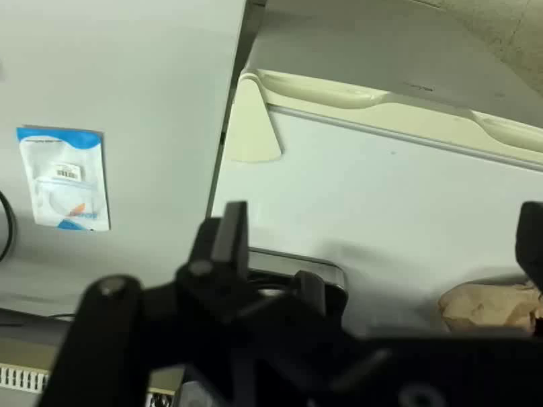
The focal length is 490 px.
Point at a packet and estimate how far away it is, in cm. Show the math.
Location: (64, 178)
Opposite edges: (28, 182), (105, 175)
Size in pixels = √((105 − 28)² + (182 − 175)²) = 77 px
True size ≈ 12.3 cm
Distance from the camera = focal length × true size / size in pixels = 490 × 12.3 / 77 = 78.3 cm
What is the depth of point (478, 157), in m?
0.588
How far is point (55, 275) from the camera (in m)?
0.864
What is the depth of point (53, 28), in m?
0.636
